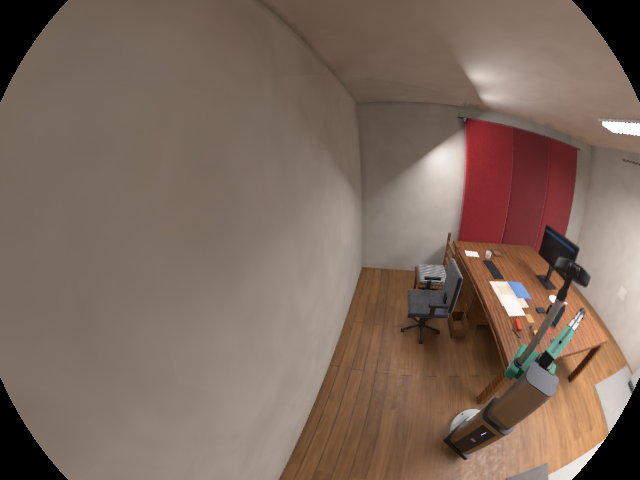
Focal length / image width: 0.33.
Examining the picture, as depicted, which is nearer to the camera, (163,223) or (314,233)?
(163,223)

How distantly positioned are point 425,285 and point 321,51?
2.903 metres

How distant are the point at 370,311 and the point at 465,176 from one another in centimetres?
257.4

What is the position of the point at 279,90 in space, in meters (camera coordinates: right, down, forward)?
(-0.197, -0.729, 0.830)

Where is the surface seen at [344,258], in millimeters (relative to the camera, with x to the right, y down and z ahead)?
(284, 214, 2411)

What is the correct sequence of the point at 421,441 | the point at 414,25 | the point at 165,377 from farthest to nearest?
the point at 421,441 → the point at 414,25 → the point at 165,377

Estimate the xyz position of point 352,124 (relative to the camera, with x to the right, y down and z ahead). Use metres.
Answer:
(0.450, -1.599, 2.581)

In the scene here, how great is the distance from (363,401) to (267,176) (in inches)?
83.65

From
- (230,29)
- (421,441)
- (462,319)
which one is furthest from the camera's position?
(462,319)

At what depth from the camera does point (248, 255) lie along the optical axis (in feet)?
2.485

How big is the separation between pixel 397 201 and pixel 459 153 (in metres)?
1.371

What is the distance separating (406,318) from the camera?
2.630 meters

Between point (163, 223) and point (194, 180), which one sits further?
point (194, 180)

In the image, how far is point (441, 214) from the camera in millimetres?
3148

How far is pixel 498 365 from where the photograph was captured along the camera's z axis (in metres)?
1.525

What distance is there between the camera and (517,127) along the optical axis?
202.4 centimetres

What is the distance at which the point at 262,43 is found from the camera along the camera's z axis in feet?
2.043

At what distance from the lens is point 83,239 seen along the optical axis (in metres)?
0.214

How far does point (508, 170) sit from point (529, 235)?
4.310 feet

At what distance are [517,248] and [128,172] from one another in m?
4.472

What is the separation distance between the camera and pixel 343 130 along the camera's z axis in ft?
6.851

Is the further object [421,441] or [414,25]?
[421,441]

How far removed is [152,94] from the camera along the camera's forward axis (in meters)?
0.299
